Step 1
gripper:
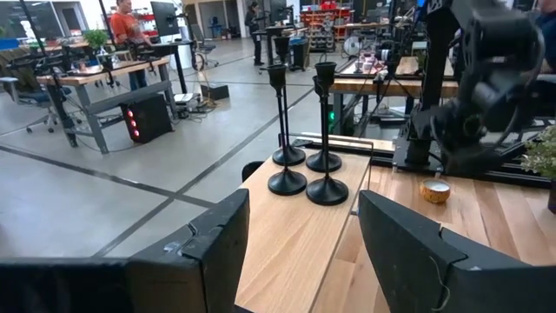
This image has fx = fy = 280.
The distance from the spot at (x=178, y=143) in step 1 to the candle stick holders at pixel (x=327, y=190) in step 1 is 10.4 feet.
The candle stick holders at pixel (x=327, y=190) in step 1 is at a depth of 1.5 feet.
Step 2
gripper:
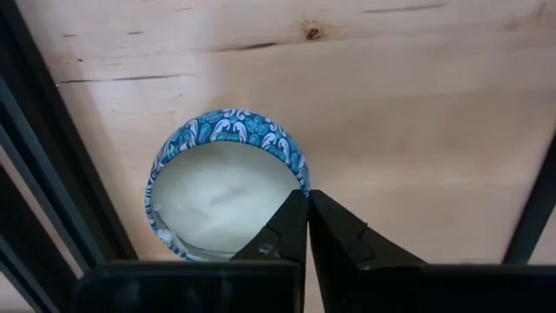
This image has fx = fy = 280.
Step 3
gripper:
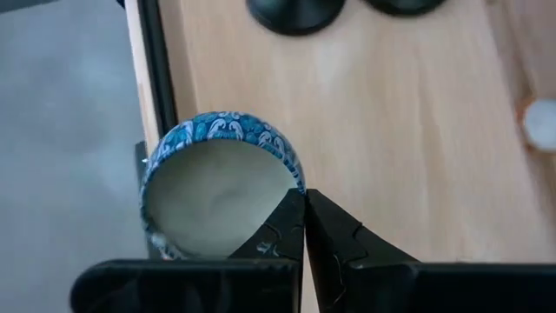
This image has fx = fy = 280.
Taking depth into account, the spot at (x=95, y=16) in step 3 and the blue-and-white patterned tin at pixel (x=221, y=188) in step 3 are 5.2 feet apart.
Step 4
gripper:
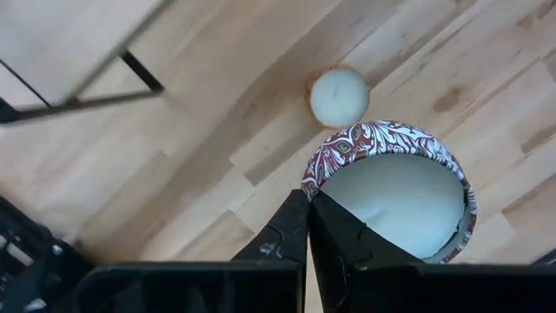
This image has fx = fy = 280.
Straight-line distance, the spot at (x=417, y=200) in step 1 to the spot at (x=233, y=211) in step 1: 2.3 feet.
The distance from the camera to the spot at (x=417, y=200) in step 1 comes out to 2.2 feet.
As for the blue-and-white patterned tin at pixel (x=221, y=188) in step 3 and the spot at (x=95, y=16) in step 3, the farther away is the spot at (x=95, y=16) in step 3.
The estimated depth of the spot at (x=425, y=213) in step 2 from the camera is 0.5 feet.
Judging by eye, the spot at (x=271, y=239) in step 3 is 0.2 feet from the camera.
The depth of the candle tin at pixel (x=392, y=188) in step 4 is 0.4 feet.
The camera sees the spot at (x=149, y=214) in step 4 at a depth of 1.1 feet.
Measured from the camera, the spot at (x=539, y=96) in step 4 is 1.0 feet away.
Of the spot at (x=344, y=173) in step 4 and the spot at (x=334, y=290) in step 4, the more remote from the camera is the spot at (x=344, y=173) in step 4.
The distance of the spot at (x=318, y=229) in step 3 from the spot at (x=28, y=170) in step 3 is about 5.4 feet.
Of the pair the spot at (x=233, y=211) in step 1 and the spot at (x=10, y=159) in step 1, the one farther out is the spot at (x=10, y=159) in step 1.
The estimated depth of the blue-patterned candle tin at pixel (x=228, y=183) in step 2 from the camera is 0.4 feet.
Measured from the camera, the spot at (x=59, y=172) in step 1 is 9.3 feet away.
